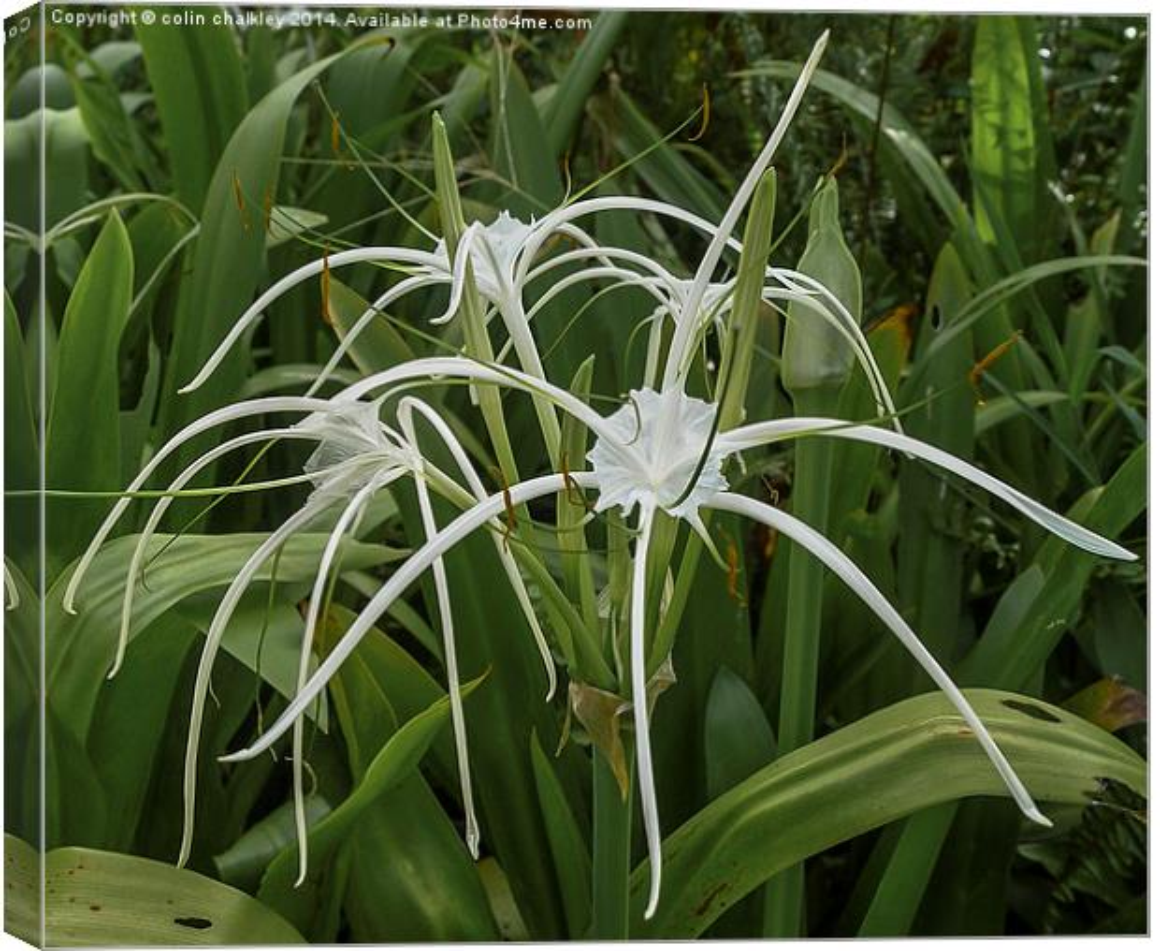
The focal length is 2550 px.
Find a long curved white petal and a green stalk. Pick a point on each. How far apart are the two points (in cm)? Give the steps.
Long curved white petal: pixel (936, 459), depth ≈ 62.9 cm
Green stalk: pixel (811, 504), depth ≈ 70.5 cm
Offset across the image ≈ 2.7 cm
Depth offset = 70.5 - 62.9 = 7.6 cm
Distance = √(offset across the image² + depth offset²) = √(2.7² + 7.6²) = 8.1 cm
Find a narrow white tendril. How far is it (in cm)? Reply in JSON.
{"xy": [644, 708], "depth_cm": 57.1}
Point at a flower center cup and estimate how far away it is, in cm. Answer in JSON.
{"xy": [659, 453], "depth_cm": 60.5}
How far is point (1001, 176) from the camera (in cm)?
80.4
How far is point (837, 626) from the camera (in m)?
0.746
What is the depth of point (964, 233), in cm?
79.2
